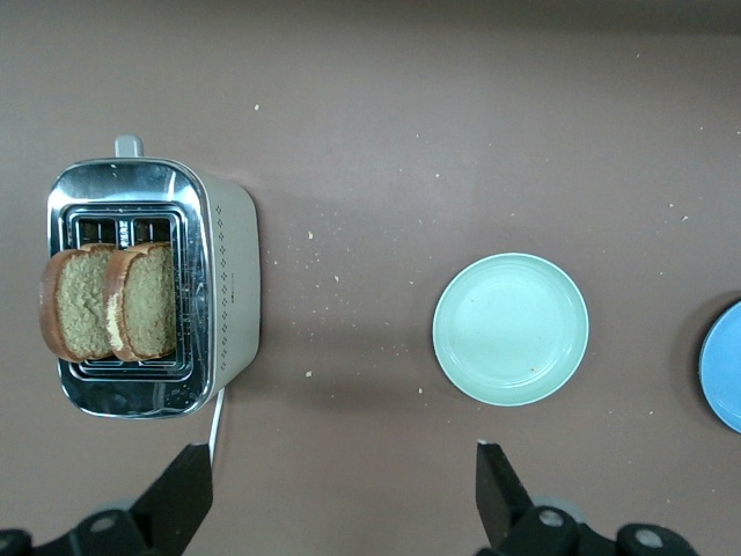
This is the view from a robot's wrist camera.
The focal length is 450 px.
(1) For a two-finger grasp, how wide is the pale green plate at pixel <511, 324>? Round it.
Solution: 20 cm
(2) Could you estimate how far the bread slice at pixel <71, 292> is from the camera? Round it.
Solution: 39 cm
